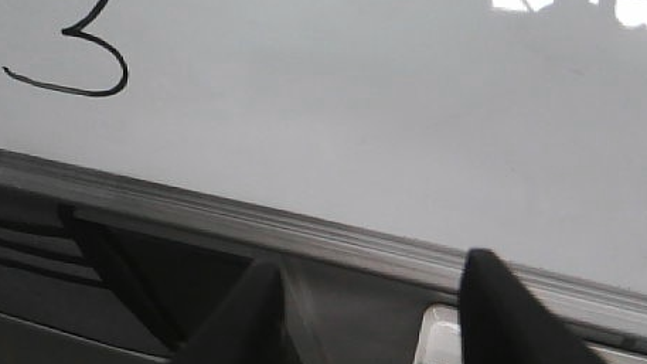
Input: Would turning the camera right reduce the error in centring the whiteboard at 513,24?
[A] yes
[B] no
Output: [A] yes
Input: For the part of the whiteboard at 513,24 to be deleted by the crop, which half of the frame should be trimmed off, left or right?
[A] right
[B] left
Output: [A] right
